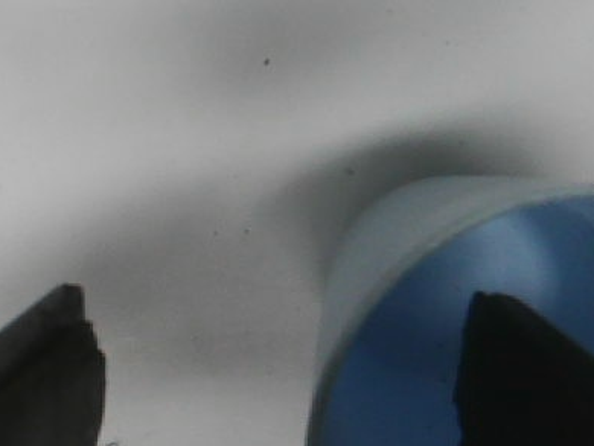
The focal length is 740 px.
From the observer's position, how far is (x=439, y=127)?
17.6 cm

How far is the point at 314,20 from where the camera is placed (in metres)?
0.170

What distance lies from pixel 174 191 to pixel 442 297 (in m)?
0.069

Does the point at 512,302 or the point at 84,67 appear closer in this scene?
the point at 512,302

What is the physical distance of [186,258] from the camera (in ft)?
0.583

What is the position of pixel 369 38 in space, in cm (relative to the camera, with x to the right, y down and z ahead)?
(1.7, -4.3, 17.1)

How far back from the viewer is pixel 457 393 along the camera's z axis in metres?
0.120

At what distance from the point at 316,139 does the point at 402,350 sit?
55mm

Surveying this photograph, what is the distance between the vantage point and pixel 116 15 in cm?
16.7

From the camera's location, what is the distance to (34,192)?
173 millimetres

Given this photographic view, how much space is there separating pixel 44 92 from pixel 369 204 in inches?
3.14

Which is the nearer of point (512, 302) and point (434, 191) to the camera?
point (512, 302)

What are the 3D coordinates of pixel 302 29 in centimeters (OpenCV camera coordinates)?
(0.1, -4.5, 17.0)

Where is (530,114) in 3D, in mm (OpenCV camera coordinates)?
(55, -26, 176)

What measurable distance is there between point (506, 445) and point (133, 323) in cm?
10.2

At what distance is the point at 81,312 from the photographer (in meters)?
0.107

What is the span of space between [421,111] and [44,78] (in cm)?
8.7

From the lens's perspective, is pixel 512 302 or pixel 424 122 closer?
pixel 512 302

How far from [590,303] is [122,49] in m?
0.124

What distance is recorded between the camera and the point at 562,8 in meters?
0.172

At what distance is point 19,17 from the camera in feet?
0.545
